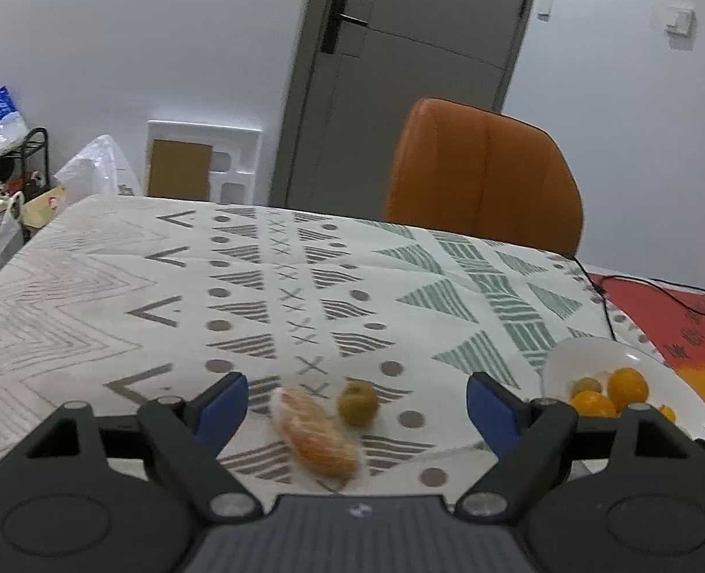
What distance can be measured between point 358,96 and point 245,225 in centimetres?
131.3

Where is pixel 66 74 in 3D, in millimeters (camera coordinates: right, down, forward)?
(-1146, -835, 1279)

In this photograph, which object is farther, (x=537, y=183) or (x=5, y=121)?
(x=5, y=121)

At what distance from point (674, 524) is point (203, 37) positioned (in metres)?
1.730

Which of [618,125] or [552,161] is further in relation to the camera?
[618,125]

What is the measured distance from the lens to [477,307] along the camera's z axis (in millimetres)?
421

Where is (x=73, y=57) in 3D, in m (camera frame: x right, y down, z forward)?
(-1.107, -0.892, 1.252)

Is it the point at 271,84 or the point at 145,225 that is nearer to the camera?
the point at 145,225

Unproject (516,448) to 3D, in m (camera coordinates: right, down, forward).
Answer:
(0.033, 0.032, 0.077)

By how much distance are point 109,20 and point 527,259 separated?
165.7 centimetres

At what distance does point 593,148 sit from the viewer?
1174mm

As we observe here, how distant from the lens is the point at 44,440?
0.072m

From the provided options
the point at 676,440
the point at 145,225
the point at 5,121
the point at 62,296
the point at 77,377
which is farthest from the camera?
the point at 5,121

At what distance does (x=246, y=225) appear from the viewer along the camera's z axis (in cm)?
46.6

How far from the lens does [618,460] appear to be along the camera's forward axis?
0.212 feet

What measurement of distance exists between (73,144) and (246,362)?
1708 mm

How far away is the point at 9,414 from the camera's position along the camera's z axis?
0.630 feet

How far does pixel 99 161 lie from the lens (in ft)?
4.304

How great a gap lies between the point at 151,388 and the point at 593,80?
4.897 ft

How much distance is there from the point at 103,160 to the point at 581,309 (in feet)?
5.017

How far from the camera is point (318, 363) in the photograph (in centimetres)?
29.9

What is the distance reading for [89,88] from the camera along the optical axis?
52.76 inches

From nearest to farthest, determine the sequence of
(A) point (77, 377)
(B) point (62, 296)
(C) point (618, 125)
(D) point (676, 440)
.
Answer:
(D) point (676, 440)
(A) point (77, 377)
(B) point (62, 296)
(C) point (618, 125)
